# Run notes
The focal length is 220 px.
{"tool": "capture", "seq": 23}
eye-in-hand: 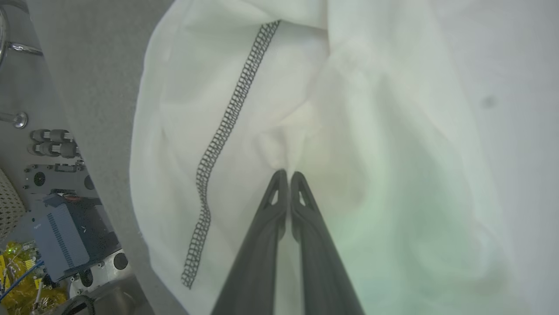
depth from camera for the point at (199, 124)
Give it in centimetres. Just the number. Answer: 11.8
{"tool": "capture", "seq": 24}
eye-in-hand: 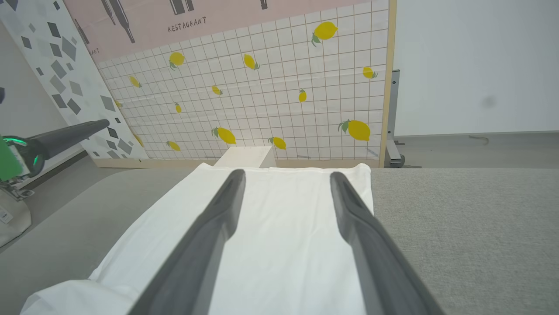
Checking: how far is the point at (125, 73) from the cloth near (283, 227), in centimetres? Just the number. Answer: 110.0
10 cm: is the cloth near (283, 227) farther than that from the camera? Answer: yes
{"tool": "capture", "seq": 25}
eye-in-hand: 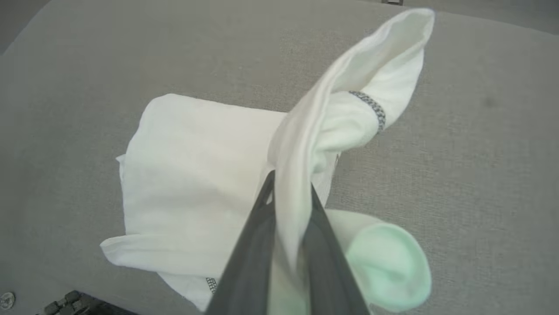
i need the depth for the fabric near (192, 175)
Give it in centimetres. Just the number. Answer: 22.7
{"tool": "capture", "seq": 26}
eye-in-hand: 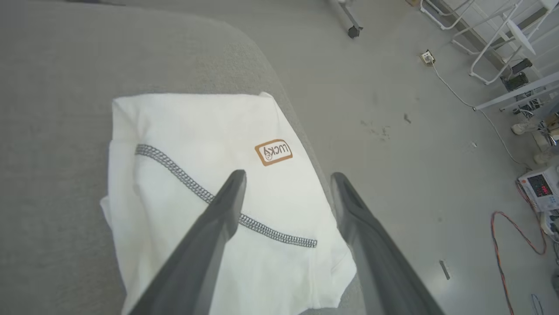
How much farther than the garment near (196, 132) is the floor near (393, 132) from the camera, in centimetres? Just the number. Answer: 90.1
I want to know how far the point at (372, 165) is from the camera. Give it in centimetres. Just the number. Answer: 92.9
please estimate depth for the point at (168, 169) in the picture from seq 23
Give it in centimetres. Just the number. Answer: 12.1
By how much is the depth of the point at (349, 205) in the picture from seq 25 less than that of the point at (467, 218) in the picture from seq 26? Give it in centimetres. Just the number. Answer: 82.9
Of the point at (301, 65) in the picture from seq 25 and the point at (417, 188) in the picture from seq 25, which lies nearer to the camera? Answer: point at (417, 188) in the picture from seq 25
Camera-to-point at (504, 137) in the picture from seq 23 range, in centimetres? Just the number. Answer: 10.7
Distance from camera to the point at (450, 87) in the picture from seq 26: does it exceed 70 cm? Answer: yes
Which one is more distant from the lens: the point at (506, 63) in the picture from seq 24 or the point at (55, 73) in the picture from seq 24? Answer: point at (55, 73) in the picture from seq 24
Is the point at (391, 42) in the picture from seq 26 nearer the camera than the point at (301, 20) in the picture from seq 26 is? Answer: no
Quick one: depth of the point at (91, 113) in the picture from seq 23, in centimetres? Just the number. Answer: 14.3
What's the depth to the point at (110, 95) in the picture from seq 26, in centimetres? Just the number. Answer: 19.5
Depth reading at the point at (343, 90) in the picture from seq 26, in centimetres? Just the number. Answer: 104.1
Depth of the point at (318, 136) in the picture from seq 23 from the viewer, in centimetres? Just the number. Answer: 10.3
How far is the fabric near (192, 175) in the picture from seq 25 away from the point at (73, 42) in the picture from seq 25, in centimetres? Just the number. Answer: 35.2
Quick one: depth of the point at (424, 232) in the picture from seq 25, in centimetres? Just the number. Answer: 20.9
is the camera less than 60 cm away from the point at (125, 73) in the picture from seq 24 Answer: no
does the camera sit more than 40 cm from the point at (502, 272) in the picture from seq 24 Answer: no
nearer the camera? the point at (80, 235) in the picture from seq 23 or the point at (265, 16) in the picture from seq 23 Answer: point at (265, 16) in the picture from seq 23
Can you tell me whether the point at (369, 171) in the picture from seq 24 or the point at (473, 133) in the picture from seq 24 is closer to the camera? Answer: point at (369, 171) in the picture from seq 24
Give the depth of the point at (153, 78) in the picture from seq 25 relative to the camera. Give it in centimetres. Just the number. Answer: 29.4
